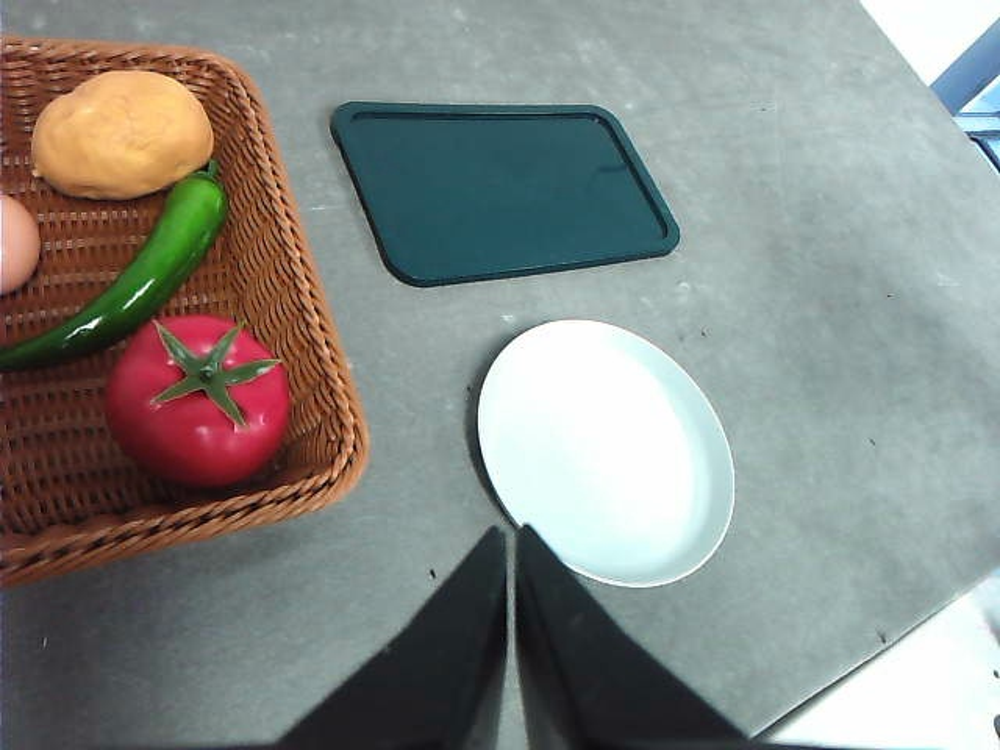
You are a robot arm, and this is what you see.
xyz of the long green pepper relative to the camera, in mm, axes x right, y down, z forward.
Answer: -194, -49, 373
